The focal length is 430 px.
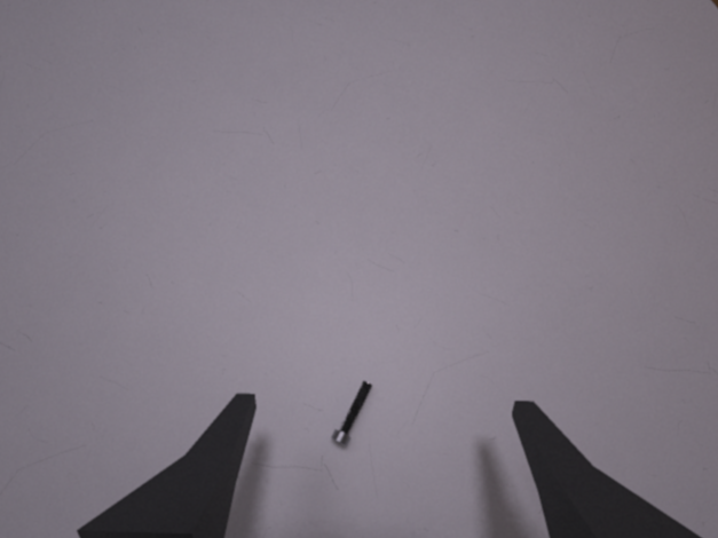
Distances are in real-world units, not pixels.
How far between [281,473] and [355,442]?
0.039 m

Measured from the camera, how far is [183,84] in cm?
31.2

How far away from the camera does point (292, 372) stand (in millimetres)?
231

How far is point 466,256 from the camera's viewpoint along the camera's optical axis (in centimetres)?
25.8

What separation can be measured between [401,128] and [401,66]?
0.058m

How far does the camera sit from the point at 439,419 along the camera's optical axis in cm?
22.2

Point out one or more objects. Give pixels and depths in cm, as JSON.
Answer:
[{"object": "bolt", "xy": [352, 414], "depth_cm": 21.6}]

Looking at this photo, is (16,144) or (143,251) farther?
(16,144)

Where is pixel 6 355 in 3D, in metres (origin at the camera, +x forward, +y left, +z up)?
(0.235, 0.192, -0.047)

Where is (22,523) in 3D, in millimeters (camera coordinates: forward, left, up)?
(204, 159, -120)

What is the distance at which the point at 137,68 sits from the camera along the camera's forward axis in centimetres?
31.8

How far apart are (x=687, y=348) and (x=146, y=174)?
13.39 inches

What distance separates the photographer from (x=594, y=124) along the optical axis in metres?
0.298

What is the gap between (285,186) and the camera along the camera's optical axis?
10.94 inches

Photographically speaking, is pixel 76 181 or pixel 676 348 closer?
pixel 676 348

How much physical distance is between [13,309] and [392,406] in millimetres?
220

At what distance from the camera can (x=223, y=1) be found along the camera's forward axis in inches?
13.65
